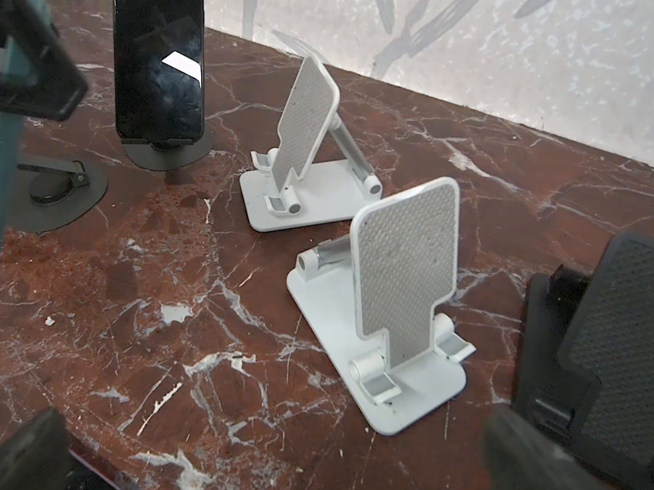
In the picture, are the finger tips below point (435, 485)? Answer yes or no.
no
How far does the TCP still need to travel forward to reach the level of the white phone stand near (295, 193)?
21.9cm
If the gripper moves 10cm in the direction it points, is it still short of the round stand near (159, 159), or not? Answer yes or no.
yes
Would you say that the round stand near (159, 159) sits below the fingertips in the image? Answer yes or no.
no
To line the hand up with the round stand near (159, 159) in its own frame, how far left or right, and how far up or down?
left 10.6cm, then down 6.1cm
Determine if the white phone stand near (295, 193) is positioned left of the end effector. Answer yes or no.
no
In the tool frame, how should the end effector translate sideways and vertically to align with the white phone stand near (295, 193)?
right 1.5cm, then down 5.6cm
